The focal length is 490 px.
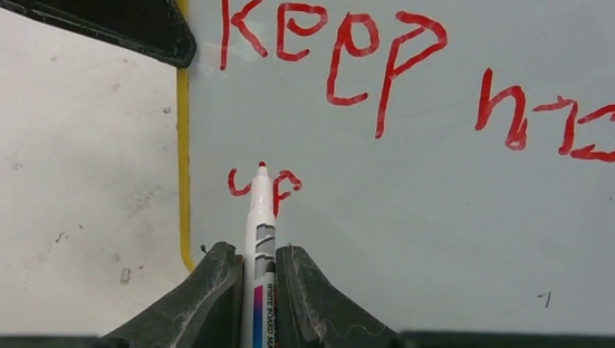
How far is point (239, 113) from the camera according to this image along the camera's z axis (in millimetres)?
230

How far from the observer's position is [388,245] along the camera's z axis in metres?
0.238

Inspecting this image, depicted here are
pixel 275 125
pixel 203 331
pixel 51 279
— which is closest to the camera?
pixel 203 331

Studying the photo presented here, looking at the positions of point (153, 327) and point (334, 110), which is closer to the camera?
point (153, 327)

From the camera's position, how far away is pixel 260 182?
180mm

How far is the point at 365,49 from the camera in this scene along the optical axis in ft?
0.655

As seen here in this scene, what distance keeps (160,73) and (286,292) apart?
1.155 ft

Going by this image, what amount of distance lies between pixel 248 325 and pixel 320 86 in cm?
12.1

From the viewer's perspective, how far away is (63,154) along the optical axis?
367 mm

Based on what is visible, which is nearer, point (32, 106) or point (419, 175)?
point (419, 175)

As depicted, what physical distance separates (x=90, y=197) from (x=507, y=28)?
11.43 inches

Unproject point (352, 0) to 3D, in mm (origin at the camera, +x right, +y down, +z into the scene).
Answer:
(17, -67, 193)

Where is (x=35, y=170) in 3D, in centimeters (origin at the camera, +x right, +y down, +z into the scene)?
(-21.2, -0.3, 35.9)

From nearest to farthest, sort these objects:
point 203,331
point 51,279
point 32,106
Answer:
point 203,331 → point 51,279 → point 32,106

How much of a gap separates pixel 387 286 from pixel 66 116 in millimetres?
298

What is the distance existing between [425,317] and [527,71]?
0.130 metres

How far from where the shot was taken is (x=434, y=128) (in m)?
0.206

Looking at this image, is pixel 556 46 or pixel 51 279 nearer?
pixel 556 46

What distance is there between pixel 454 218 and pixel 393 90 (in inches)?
2.53

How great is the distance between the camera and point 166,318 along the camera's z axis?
8.1 cm

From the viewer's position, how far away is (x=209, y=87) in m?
0.229

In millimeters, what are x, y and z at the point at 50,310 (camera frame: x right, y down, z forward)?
(-167, 89, 297)

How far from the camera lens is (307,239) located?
25.1 cm
